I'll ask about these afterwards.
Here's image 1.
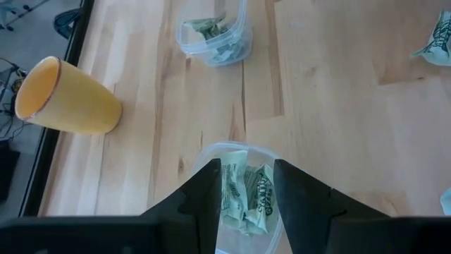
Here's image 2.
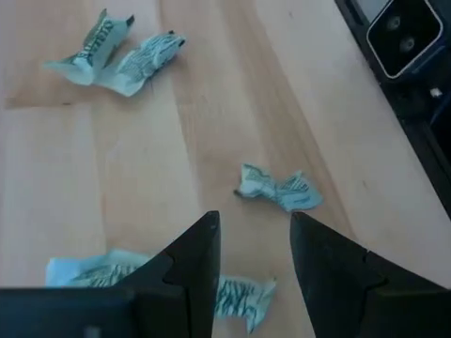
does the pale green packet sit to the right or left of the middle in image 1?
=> right
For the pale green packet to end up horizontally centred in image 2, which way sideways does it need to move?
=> right
